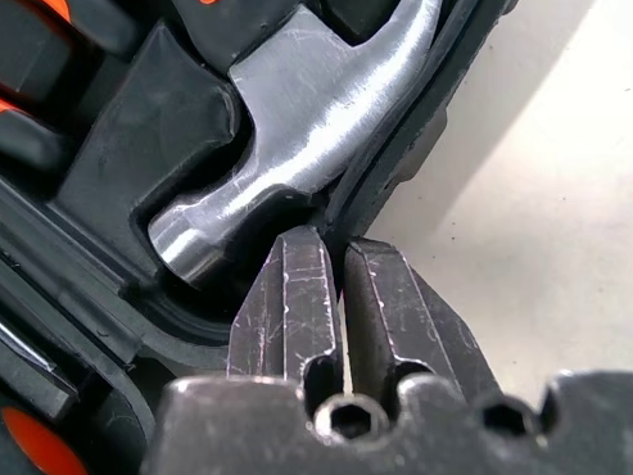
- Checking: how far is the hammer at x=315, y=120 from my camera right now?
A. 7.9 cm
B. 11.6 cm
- B
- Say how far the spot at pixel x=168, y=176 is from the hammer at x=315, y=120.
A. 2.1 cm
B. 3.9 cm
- B
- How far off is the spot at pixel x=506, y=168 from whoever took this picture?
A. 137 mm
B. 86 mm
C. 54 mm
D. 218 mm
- A
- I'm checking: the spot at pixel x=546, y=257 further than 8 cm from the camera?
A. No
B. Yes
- B
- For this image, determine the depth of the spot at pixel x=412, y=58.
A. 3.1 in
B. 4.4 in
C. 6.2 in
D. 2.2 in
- B
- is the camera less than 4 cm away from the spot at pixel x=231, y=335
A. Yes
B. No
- B
